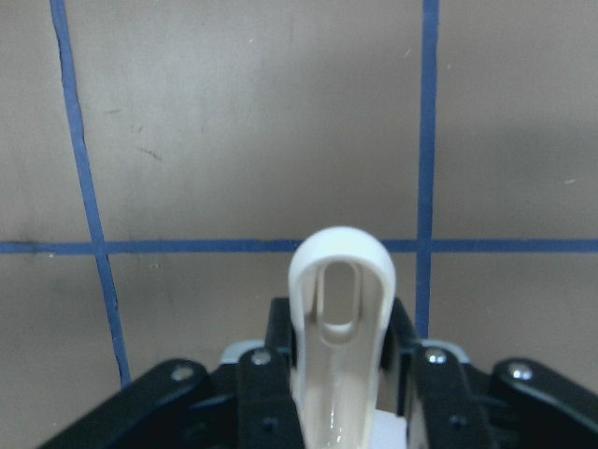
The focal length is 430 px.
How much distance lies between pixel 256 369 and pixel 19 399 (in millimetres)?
365

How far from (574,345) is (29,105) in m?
0.411

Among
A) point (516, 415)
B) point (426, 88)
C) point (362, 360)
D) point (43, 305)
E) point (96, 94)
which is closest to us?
point (516, 415)

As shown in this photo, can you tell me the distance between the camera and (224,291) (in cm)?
31.5

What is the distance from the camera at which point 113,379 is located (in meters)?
0.345

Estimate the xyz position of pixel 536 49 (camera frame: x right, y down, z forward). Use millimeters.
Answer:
(139, -104, 256)

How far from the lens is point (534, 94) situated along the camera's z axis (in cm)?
26.2

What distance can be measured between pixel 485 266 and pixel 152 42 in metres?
0.265

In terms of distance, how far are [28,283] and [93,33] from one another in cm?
19.5

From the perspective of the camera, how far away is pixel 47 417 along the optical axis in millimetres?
362

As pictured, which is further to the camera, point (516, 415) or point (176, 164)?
point (176, 164)

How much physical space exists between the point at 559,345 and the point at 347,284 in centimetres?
15.0

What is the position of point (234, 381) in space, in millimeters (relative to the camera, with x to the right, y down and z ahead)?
(-17, 39, 108)

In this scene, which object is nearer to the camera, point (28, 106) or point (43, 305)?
point (28, 106)

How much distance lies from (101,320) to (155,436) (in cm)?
27.5

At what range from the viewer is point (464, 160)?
275 mm

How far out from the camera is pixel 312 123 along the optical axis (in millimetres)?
281

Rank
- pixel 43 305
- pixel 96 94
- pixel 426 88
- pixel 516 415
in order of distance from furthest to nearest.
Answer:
pixel 43 305, pixel 96 94, pixel 426 88, pixel 516 415

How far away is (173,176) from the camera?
30.0 cm

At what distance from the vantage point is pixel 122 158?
11.87 inches

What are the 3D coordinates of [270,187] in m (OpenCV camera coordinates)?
(-0.022, -0.024, 0.294)

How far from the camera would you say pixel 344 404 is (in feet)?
0.516

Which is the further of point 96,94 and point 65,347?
point 65,347
